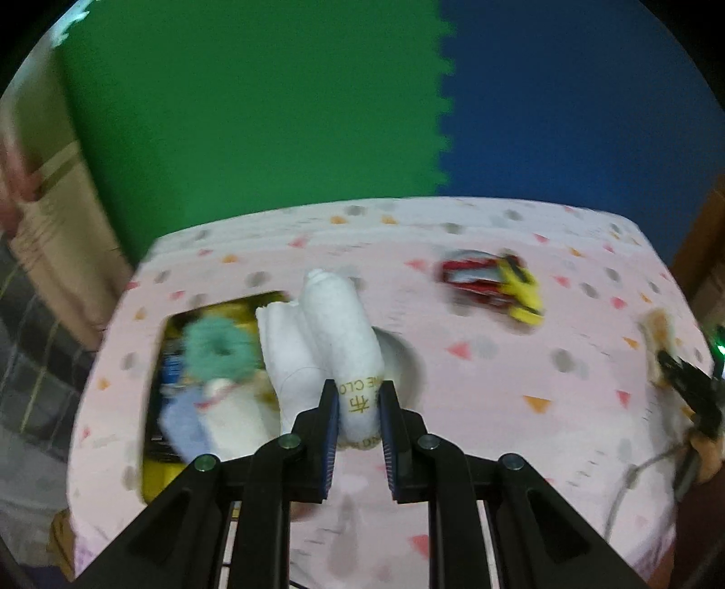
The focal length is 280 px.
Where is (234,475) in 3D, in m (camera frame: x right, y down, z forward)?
(-0.036, 0.048, 0.066)

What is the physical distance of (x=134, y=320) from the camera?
0.366 m

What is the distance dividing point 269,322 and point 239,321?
185 mm

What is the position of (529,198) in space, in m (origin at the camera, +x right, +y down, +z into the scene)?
(0.355, -0.236, 0.460)

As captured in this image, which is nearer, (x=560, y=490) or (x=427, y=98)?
(x=560, y=490)

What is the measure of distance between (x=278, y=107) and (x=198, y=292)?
33.5 centimetres

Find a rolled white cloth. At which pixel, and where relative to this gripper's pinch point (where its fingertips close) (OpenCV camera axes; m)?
[338, 331], offset (-0.008, -0.026, -0.007)

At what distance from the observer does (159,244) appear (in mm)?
496

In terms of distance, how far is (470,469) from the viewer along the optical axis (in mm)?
67

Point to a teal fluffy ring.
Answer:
(218, 349)

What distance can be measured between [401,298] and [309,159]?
0.306 m

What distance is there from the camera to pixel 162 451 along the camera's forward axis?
21.6 centimetres

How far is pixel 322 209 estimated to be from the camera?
480 millimetres

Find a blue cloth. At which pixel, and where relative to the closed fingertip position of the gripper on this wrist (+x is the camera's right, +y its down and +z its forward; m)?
(181,422), offset (-0.164, 0.068, 0.078)

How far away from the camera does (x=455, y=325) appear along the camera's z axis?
0.309 metres

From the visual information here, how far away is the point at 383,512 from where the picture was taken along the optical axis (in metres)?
0.196

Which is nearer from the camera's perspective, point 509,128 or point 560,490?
point 560,490

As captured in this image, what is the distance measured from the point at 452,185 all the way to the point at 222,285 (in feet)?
1.457

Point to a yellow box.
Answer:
[157,485]

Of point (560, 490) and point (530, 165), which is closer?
point (560, 490)

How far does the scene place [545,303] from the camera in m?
0.313
